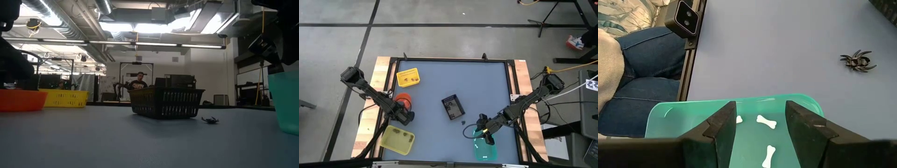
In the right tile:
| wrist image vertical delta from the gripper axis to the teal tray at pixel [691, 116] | 69 millimetres down |
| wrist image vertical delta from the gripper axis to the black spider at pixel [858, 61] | 20 millimetres up |
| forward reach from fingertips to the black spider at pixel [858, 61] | 74 millimetres |
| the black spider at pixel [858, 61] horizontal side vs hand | right |
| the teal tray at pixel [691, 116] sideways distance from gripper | 93 millimetres to the left |
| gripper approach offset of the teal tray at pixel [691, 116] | 99 millimetres |
